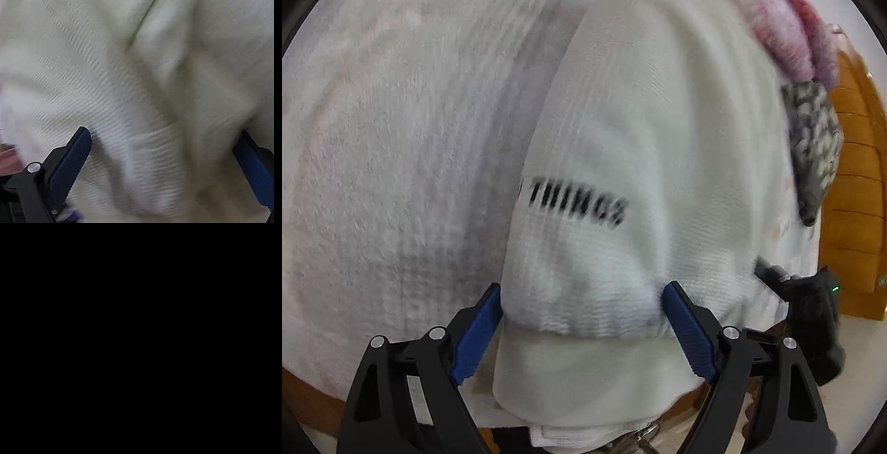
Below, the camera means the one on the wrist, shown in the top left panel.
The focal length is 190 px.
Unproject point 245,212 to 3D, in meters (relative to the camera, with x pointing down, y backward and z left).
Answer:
(0.075, -0.104, -0.072)

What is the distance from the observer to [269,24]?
0.226 ft

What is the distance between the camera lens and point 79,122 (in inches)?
4.70

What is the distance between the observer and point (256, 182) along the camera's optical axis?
75 mm

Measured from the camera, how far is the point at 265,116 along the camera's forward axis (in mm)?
86

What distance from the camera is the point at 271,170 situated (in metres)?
0.066

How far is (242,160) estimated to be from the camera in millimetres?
90

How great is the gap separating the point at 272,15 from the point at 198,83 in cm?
5.4

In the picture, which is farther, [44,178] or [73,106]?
[73,106]

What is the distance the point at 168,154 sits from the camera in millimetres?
94

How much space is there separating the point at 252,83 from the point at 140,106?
60mm

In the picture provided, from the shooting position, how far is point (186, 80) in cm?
9.8

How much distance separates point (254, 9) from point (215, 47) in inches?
1.22

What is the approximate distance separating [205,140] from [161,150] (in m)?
0.023

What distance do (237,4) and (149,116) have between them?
74 mm

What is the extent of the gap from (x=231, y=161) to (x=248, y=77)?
0.171ft

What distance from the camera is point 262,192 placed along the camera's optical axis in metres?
0.069

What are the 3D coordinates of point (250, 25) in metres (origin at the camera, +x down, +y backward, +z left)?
(-0.042, -0.076, -0.057)

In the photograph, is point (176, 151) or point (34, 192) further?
point (176, 151)

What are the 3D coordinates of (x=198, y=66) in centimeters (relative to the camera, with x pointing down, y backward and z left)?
(-2.4, -9.7, -3.3)
